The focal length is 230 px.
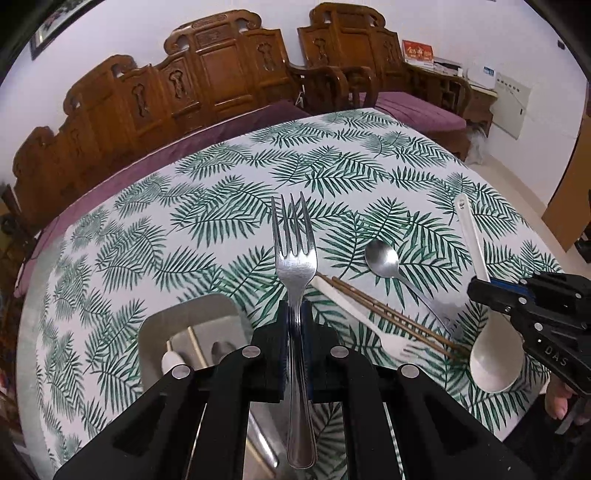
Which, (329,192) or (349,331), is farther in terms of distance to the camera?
(329,192)

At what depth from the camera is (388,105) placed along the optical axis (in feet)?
2.77

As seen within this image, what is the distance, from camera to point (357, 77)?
2.242 feet

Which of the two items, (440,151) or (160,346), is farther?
(440,151)

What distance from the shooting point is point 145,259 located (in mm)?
326

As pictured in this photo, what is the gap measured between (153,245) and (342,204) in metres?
0.33

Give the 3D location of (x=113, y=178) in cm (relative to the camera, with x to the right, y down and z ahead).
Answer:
(-97.7, -39.2, 88.2)

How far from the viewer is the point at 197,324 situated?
242 millimetres

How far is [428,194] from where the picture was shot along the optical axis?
0.34 m

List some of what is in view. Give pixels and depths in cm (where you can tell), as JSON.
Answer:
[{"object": "leaf-print tablecloth", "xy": [221, 207], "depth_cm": 37.5}, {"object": "grey tray", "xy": [191, 314], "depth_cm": 22.5}, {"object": "metal spoon", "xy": [382, 260], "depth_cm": 25.2}, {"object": "white plastic fork", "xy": [369, 327], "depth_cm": 21.8}, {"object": "metal fork", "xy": [296, 255]}]

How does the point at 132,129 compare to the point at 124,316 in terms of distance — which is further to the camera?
the point at 132,129

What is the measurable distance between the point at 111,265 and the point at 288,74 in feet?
3.89

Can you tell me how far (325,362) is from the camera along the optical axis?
7.6 centimetres

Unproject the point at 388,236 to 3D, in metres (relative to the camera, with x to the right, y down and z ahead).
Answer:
(0.127, -0.020, 0.294)

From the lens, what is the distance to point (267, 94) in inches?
39.28

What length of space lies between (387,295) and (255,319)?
0.15 meters

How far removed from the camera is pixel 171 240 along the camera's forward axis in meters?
0.34

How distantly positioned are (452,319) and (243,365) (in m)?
0.25
